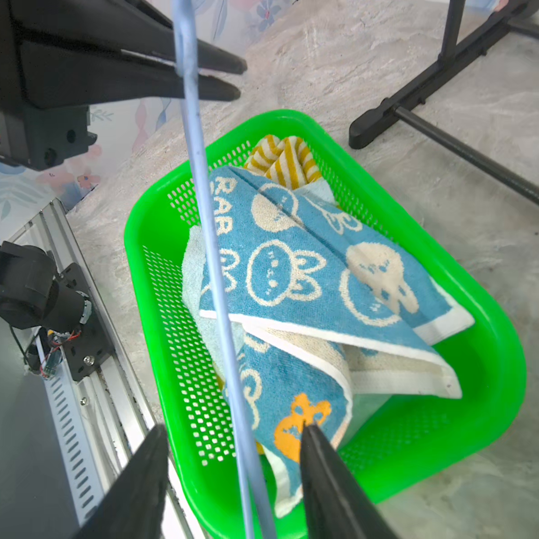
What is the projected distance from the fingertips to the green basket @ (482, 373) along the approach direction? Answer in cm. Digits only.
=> 9.5
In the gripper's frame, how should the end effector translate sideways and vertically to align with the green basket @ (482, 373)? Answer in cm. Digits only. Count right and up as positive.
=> (16.5, -6.4)
